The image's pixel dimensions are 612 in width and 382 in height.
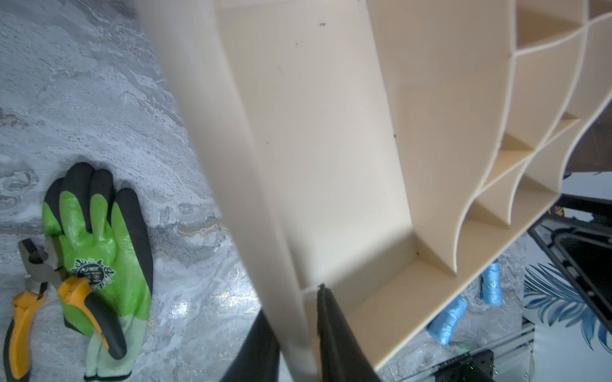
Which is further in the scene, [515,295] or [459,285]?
[515,295]

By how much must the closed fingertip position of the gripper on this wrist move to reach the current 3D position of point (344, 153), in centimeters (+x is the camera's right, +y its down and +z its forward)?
(2.3, -6.4, 1.9)

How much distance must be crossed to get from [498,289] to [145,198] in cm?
74.7

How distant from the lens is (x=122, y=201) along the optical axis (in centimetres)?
25.3

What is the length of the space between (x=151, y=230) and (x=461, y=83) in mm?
341

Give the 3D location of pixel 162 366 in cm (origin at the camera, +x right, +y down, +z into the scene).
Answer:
(-19.3, 24.2, 29.6)

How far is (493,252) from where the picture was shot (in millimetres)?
144

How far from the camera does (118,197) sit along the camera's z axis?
25.3 cm

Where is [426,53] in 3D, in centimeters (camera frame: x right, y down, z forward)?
(5.4, -5.1, 9.2)

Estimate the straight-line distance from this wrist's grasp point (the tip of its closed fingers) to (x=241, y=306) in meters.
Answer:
0.282

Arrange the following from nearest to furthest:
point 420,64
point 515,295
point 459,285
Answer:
point 420,64, point 459,285, point 515,295

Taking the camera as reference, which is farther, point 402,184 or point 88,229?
point 88,229

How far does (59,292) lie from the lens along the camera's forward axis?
23.4 cm

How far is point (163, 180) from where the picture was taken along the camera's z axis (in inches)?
11.15

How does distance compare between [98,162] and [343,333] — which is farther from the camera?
[98,162]

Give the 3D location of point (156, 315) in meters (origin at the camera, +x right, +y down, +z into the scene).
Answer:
(-0.195, 0.171, 0.289)

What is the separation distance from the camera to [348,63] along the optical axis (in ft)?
0.361

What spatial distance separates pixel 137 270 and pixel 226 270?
10.8 centimetres

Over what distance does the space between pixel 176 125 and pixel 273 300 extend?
287 mm

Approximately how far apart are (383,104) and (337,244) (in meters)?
0.078

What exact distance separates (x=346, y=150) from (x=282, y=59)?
5.2 cm

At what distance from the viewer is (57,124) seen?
0.801 ft

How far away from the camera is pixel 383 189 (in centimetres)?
12.4

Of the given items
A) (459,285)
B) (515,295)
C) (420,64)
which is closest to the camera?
(420,64)

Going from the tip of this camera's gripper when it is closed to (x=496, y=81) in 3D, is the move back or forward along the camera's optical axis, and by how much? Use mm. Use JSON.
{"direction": "back", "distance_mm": 20}

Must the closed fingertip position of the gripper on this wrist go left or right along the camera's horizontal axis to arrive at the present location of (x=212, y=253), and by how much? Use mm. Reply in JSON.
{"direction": "left", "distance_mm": 129}

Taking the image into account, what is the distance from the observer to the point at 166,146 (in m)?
0.282
